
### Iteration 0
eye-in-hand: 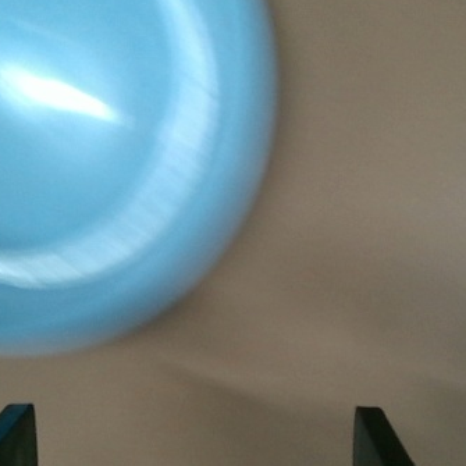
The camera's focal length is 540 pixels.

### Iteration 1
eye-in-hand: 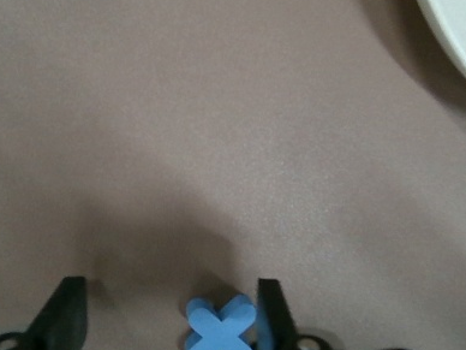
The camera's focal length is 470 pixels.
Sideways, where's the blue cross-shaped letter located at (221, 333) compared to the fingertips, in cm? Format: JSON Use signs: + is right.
{"right_cm": 1.8}
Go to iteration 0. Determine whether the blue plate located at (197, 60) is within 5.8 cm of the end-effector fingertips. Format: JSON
{"answer": false}
